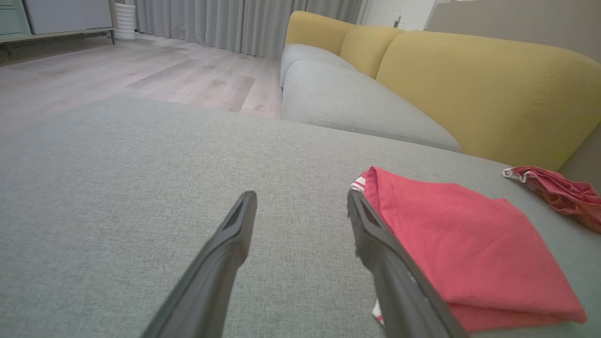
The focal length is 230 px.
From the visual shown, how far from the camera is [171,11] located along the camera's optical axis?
3069 mm

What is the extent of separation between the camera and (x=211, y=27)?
126.09 inches

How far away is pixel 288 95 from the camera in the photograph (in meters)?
1.043

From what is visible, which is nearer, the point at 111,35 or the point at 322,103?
the point at 322,103

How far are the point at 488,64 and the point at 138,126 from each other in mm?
1011

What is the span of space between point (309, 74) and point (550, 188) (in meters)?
0.933

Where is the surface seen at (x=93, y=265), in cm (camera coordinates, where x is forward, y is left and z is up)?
(16.2, 15.3, -6.4)

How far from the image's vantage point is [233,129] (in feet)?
1.216

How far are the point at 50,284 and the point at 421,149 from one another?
0.559 metres

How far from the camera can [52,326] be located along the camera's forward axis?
131 millimetres

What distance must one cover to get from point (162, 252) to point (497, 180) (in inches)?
21.49

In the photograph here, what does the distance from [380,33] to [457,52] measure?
0.950 meters

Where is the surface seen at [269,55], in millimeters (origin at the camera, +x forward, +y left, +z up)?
(3427, 462, 1872)

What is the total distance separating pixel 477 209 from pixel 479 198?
24 millimetres

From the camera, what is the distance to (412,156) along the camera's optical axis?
42.1cm

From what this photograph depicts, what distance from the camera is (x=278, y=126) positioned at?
41.6cm

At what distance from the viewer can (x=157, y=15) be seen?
10.097 feet

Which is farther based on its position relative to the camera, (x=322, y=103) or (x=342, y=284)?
(x=322, y=103)

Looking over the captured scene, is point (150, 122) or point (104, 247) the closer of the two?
point (104, 247)

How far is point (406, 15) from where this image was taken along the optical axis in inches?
75.24

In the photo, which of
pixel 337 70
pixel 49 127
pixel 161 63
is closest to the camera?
pixel 49 127

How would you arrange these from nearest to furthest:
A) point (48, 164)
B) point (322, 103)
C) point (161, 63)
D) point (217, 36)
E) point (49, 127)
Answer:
point (48, 164), point (49, 127), point (322, 103), point (161, 63), point (217, 36)

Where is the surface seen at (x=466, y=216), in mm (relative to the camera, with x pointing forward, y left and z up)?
(232, -171, -38)
